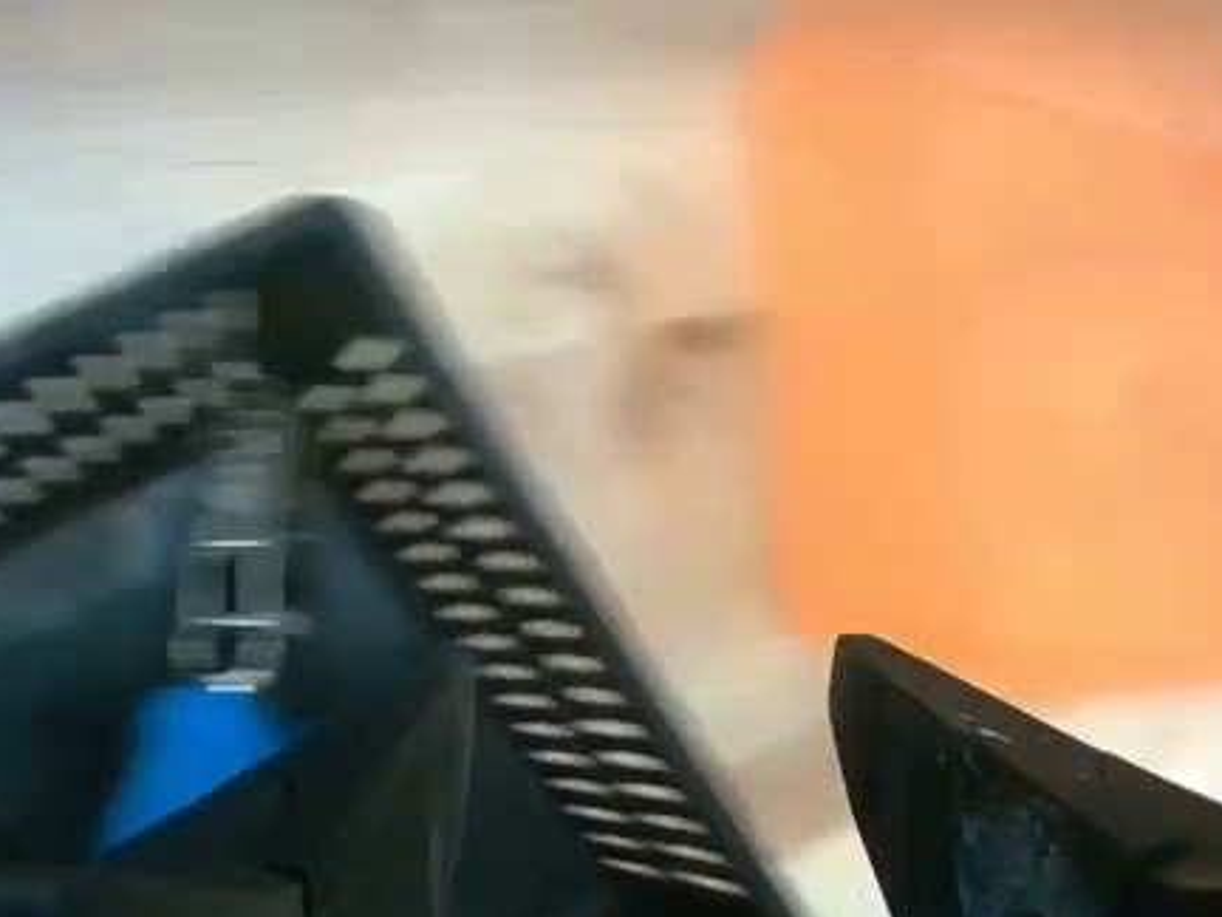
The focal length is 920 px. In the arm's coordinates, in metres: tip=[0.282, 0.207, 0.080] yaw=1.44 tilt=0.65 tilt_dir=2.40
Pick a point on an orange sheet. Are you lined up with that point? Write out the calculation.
Orange sheet: at (1059, 338)
Spot straight below the gripper: (456, 679)
Offset right in the image ≈ 0.187 m
Offset up in the image ≈ 0.100 m
Image right, in the arm's axes = (cos(yaw), sin(yaw)) = (cos(1.44), sin(1.44)) = (0.130, 0.991)
Image up, in the arm's axes = (-sin(yaw), cos(yaw)) = (-0.991, 0.130)
Move = offset right × image right + offset up × image up = 0.187 × (0.130, 0.991) + 0.100 × (-0.991, 0.130) = (-0.075, 0.198) m
Goal = tip + move = (0.282, 0.207) + (-0.075, 0.198) = (0.207, 0.405) m
Distance to move = √((-0.075)² + 0.198²) = 0.212 m
Lined up (within 0.02 m)? 0.212 ≥ 0.02, so no
